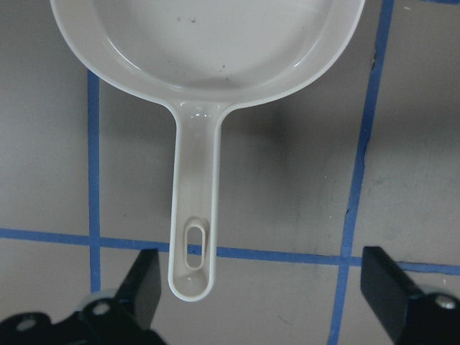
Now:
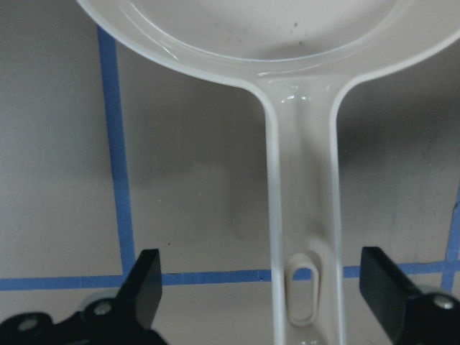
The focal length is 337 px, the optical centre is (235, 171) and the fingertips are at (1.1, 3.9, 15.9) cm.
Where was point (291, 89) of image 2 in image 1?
[197, 109]
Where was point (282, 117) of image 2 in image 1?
[190, 126]
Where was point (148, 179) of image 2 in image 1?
[113, 165]
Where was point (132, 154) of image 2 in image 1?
[103, 146]
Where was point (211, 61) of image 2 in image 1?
[157, 87]
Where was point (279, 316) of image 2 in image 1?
[170, 256]
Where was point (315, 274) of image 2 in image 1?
[203, 233]
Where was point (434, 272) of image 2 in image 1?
[331, 264]
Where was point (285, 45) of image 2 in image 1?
[215, 80]
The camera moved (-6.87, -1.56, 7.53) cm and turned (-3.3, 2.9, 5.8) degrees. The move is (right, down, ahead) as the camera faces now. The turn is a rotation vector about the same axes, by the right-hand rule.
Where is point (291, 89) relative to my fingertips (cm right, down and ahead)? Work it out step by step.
In image 1: (197, 109)
Lens distortion: small
Corrected for the turn = (197, 109) rotated by (3.3, -2.9, -5.8) degrees = (172, 93)
Parallax in x = 172 − 291 = -119 px
Pixels from centre = 172 − 235 = -63 px
Depth = (focal length × move right − pixels from centre × move ahead) / parallax = (337 × (-6.87) − (-63) × 7.53) / (-119) = (-2315.19 − (-474.39)) / (-119) = -1840.8 / (-119) = 15.5 cm
Right of the camera = (x − centre x) × depth / focal length = (291 − 235) × 15.5 / 337 = 2.6 cm
Down from the camera = (y − centre y) × depth / focal length = (89 − 171) × 15.5 / 337 = -3.8 cm
From the fingertips = (right, down, depth) − fingertips = (2.6, -3.8, 15.5) − (1.1, 3.9, 15.9) = (1.5, -7.7, -0.4) cm
Would closing now pinch that exact spot? no
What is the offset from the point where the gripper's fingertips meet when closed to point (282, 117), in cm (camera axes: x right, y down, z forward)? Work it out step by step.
In image 1: (190, 126)
Lens distortion: small
Corrected for the turn = (190, 126) rotated by (3.3, -2.9, -5.8) degrees = (167, 111)
Parallax in x = 167 − 282 = -115 px
Pixels from centre = 167 − 235 = -68 px
Depth = (focal length × move right − pixels from centre × move ahead) / parallax = (337 × (-6.87) − (-68) × 7.53) / (-115) = (-2315.19 − (-512.04)) / (-115) = -1803.15 / (-115) = 15.7 cm
Right of the camera = (x − centre x) × depth / focal length = (282 − 235) × 15.7 / 337 = 2.2 cm
Down from the camera = (y − centre y) × depth / focal length = (117 − 171) × 15.7 / 337 = -2.5 cm
From the fingertips = (right, down, depth) − fingertips = (2.2, -2.5, 15.7) − (1.1, 3.9, 15.9) = (1.1, -6.4, -0.2) cm
Would closing now pinch that exact spot? no
